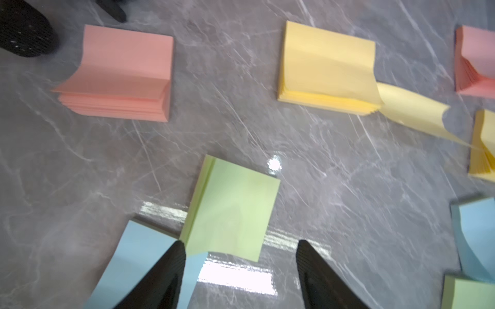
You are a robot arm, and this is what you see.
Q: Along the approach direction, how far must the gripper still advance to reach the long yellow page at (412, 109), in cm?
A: about 13.2 centimetres
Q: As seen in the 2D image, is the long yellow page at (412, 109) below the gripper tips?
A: no
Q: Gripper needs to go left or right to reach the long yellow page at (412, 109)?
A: right
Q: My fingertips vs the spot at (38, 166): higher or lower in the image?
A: lower
